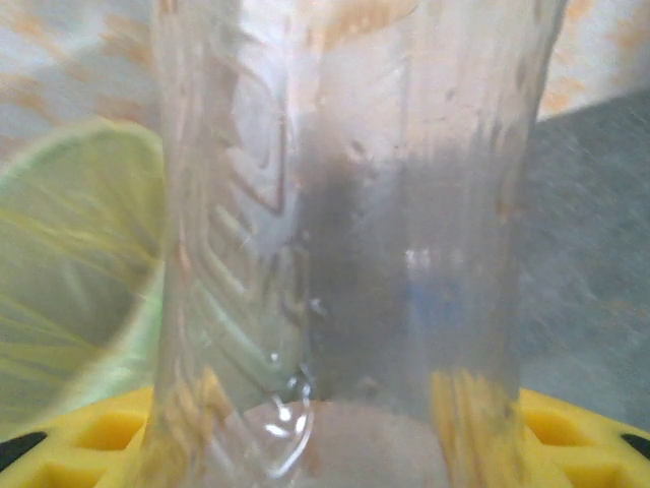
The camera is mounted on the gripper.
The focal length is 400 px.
1. What's the distance to point (525, 179) from the camera position?
Depth: 19.3 inches.
2. how far past point (120, 139) is point (66, 291), depth-wise
Just about 3.5 inches.
3. Would you say point (66, 250) or point (606, 166) is farther from the camera?
Probably point (606, 166).
4. Distance between point (68, 324) and point (66, 291) please
My estimate is 1.4 inches.
5. Depth estimate for point (68, 324), please.
Depth: 16.3 inches.
6. Camera distance of point (597, 307)?
About 15.7 inches from the camera.
